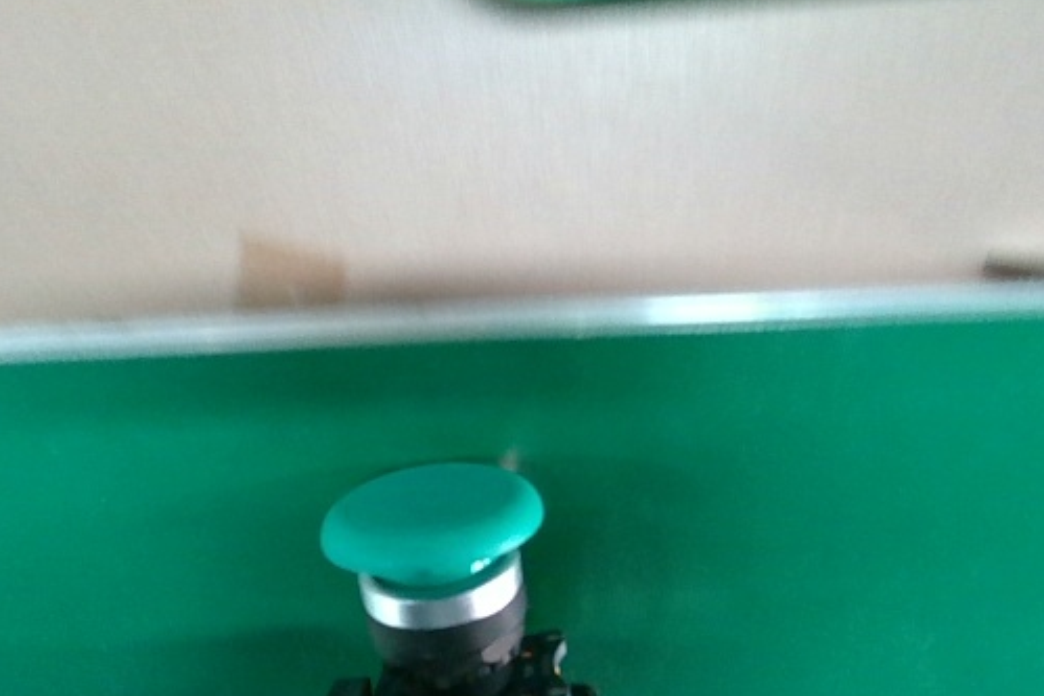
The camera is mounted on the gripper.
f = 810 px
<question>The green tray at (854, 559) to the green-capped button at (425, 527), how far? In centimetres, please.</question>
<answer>9.1 cm</answer>
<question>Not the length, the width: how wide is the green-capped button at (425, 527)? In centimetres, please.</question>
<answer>4.1 cm</answer>
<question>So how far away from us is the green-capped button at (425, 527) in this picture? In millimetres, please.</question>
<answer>145 mm</answer>
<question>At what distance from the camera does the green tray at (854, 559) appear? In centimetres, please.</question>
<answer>17.0 cm</answer>
